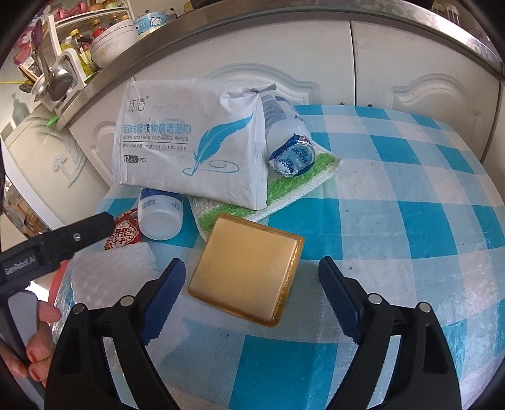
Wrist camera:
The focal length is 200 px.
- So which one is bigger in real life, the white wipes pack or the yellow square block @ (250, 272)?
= white wipes pack
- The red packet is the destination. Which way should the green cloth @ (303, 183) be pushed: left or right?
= left
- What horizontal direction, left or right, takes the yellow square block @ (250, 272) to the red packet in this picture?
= left
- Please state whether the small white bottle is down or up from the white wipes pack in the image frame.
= down
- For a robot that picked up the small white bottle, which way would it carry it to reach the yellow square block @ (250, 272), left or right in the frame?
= right
